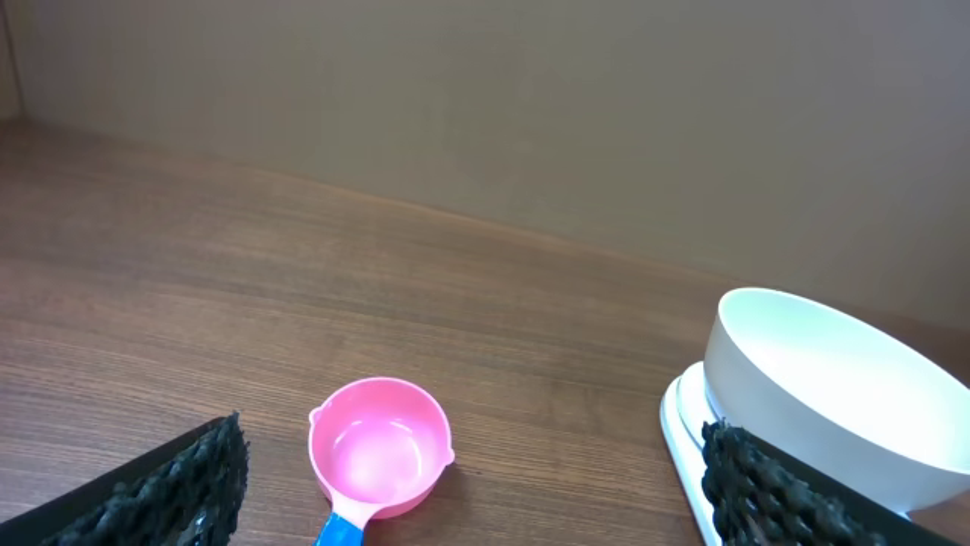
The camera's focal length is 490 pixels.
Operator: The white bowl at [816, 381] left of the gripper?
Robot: no
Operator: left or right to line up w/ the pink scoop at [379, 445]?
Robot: left
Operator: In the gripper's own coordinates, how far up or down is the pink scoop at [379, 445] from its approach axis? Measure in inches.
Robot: down 5.7 in
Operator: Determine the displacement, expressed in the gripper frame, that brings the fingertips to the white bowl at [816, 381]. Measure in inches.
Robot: right 10.2 in, down 6.7 in, forward 9.3 in
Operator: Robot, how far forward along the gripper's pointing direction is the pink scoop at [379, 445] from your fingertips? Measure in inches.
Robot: around 5.6 in
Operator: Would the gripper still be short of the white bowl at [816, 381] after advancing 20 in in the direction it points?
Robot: no
